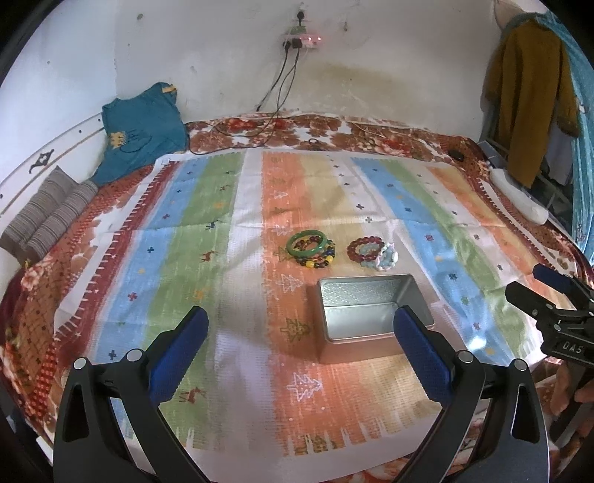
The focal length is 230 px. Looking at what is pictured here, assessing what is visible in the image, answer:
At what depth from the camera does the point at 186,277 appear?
0.348 meters

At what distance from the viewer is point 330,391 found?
23.3 centimetres

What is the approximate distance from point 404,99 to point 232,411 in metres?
1.339

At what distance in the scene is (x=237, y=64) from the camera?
2.540 ft

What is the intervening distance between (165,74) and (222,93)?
1.122 ft

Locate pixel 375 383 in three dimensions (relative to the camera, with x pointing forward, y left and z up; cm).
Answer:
(23.9, -9.4, -17.4)

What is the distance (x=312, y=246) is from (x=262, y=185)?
0.812 ft

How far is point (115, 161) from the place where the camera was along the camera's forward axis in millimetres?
601

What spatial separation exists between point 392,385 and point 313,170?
23.47 inches

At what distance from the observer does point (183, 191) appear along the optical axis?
0.546 meters

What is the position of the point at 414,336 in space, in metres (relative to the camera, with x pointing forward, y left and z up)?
(0.087, -0.050, -0.041)

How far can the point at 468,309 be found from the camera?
1.072 ft

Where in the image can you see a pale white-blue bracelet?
(387,259)

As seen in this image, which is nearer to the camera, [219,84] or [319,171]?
[319,171]

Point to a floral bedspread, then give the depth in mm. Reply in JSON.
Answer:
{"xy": [334, 134], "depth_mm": 904}

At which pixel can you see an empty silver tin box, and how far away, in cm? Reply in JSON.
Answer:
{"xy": [373, 312], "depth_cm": 32.0}

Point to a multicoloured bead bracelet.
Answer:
[320, 262]

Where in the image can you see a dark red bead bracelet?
[364,248]

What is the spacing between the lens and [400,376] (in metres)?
0.243

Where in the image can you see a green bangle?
(307, 243)

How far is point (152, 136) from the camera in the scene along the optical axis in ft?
2.237

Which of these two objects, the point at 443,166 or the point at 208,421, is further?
the point at 443,166

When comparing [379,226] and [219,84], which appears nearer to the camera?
[379,226]
